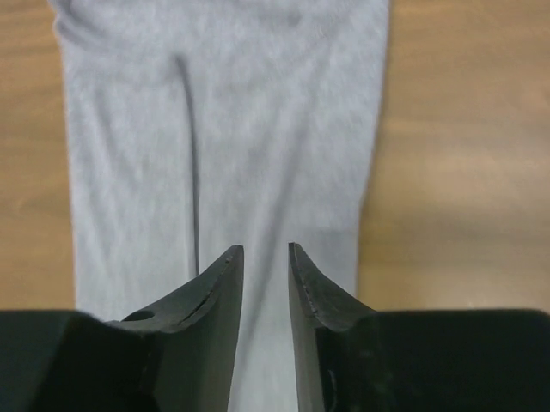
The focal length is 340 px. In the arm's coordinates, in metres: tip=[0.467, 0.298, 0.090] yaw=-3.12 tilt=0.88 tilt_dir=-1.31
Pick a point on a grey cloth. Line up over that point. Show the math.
Grey cloth: at (222, 118)
Going straight down, the gripper lands at: (290, 239)
Offset right in the image ~ -0.038 m
Offset up in the image ~ 0.071 m
Image right, in the arm's axes = (cos(yaw), sin(yaw)) = (cos(-3.12), sin(-3.12)) = (-1.000, -0.022)
Image up, in the arm's axes = (-sin(yaw), cos(yaw)) = (0.022, -1.000)
Move = offset right * image right + offset up * image up = -0.038 * (-1.000, -0.022) + 0.071 * (0.022, -1.000) = (0.040, -0.070) m
New position = tip + move = (0.467, 0.298) + (0.040, -0.070) = (0.507, 0.228) m
Length of the move = sqrt(0.040**2 + (-0.070)**2) = 0.081 m
Lined up before moving (within 0.02 m)? 0.081 >= 0.02, so no
